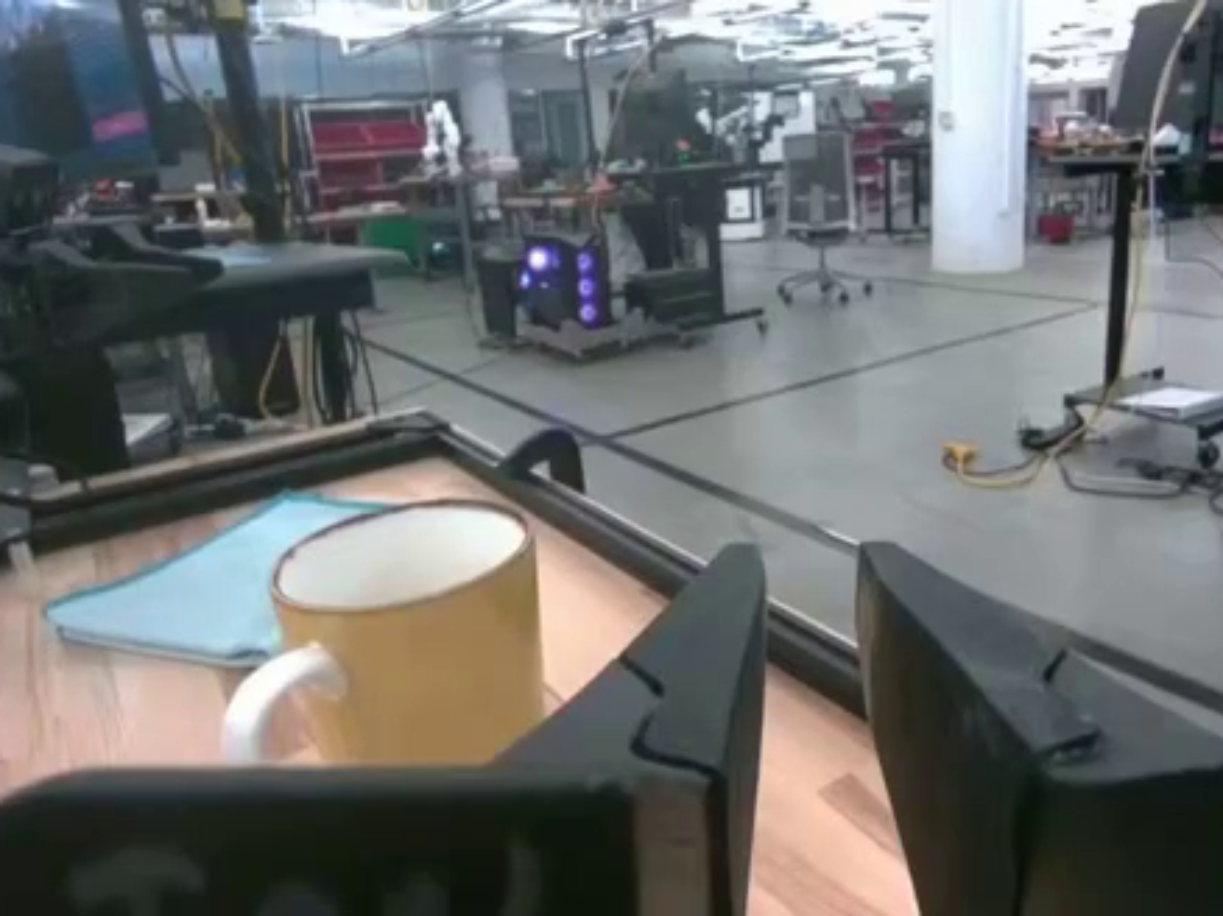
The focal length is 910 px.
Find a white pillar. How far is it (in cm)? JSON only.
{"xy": [981, 51], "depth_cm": 500.1}
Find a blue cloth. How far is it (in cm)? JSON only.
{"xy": [188, 610], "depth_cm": 53.6}
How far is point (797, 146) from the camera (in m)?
5.443
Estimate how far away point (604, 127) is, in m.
5.300
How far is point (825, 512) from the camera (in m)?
2.699
